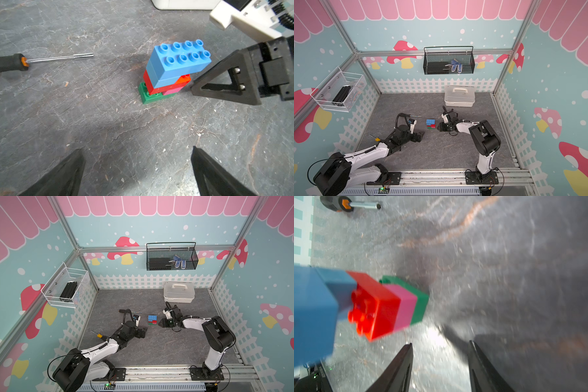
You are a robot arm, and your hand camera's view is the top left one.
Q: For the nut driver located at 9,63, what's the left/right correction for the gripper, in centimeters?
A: About 17.7 centimeters left, I think.
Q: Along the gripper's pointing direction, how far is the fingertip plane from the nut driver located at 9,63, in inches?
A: 3.7 inches more.
